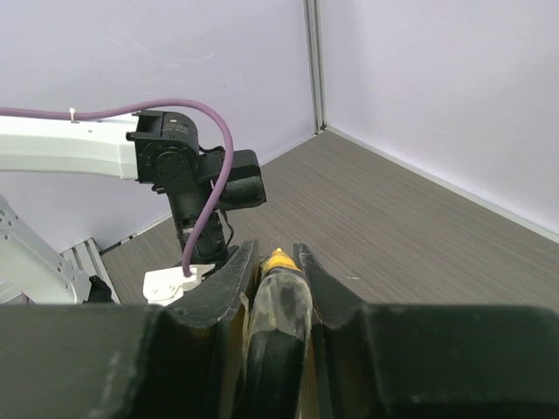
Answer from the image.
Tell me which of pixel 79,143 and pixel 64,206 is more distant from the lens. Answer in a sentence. That's pixel 64,206.
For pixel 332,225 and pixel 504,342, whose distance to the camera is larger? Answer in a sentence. My answer is pixel 332,225.
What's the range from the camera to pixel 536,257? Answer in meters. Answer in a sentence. I'd say 0.613 m.
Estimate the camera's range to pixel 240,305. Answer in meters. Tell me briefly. About 0.080 m.
